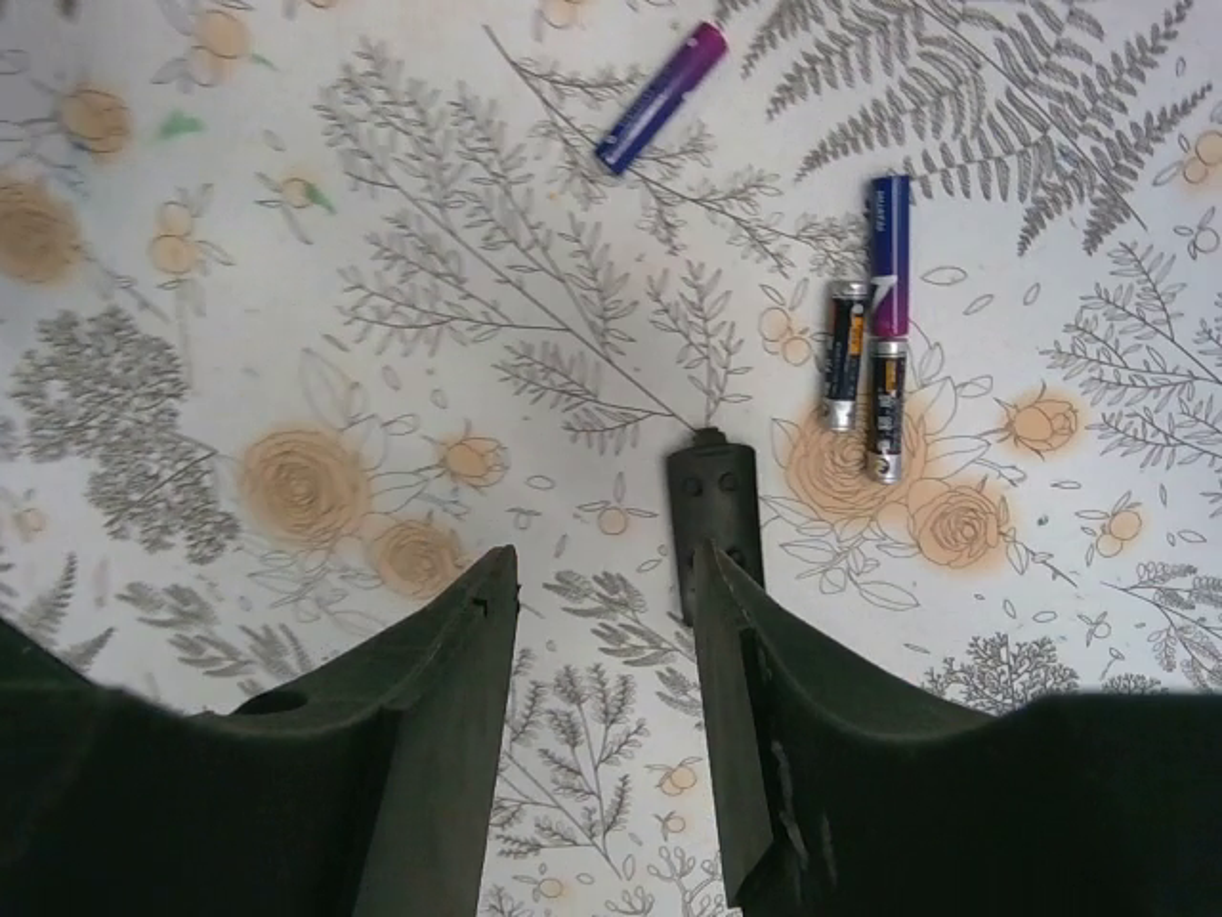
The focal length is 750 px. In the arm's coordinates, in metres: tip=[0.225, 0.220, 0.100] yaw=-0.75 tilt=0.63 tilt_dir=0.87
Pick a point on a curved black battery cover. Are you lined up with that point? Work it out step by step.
Curved black battery cover: pixel (711, 476)
Where the gripper would land, going straight down: (617, 464)
Gap right in the picture: about 0.028 m
Gap up in the picture: about -0.002 m
Picture right, in the arm's axes = (cos(yaw), sin(yaw)) = (cos(-0.75), sin(-0.75)) = (0.732, -0.682)
Picture up, in the arm's axes = (-sin(yaw), cos(yaw)) = (0.682, 0.732)
Move = gap right * picture right + gap up * picture up = 0.028 * (0.732, -0.682) + (-0.002) * (0.682, 0.732) = (0.019, -0.021) m
New position = tip + move = (0.225, 0.220) + (0.019, -0.021) = (0.244, 0.199) m
Distance to move = sqrt(0.019^2 + (-0.021)^2) = 0.028 m
Lined up (within 0.02 m)? 0.028 >= 0.02, so no
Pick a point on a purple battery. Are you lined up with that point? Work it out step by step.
Purple battery: pixel (888, 191)
Where the gripper would land, going straight down: (617, 464)
Gap right in the picture: about 0.072 m
Gap up in the picture: about 0.078 m
Picture right, in the arm's axes = (cos(yaw), sin(yaw)) = (cos(-0.75), sin(-0.75)) = (0.732, -0.682)
Picture up, in the arm's axes = (-sin(yaw), cos(yaw)) = (0.682, 0.732)
Move = gap right * picture right + gap up * picture up = 0.072 * (0.732, -0.682) + 0.078 * (0.682, 0.732) = (0.106, 0.008) m
New position = tip + move = (0.225, 0.220) + (0.106, 0.008) = (0.331, 0.228) m
Distance to move = sqrt(0.106^2 + 0.008^2) = 0.106 m
Lined up (within 0.02 m)? 0.106 >= 0.02, so no
